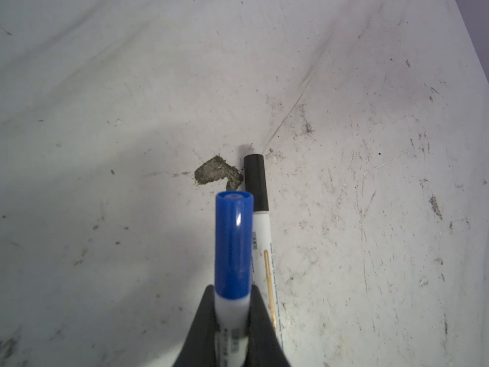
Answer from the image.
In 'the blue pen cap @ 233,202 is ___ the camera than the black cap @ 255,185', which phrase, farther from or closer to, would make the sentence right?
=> closer to
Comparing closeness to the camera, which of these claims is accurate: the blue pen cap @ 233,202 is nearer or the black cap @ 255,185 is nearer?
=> the blue pen cap is nearer
